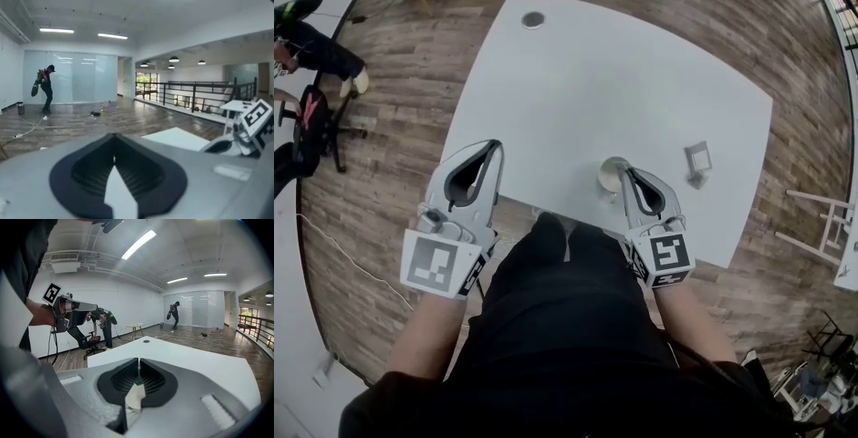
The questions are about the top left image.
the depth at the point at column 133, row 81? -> 17.2ft
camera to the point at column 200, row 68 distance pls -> 14.1ft
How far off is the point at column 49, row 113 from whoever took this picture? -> 9.0ft
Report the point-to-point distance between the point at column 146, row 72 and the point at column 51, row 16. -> 14.6ft
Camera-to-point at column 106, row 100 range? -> 15.9ft
